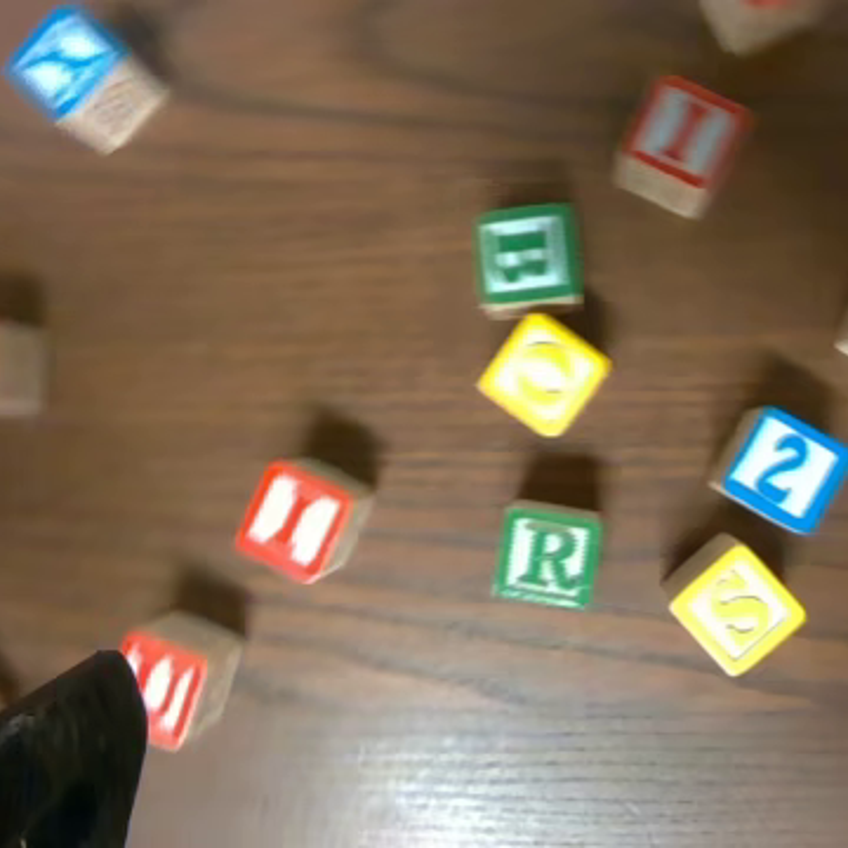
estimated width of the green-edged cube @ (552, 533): 3.0 centimeters.
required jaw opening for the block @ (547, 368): 3.1 centimeters.
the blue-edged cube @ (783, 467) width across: 3.4 centimeters.
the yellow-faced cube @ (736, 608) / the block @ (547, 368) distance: 9.3 centimeters.
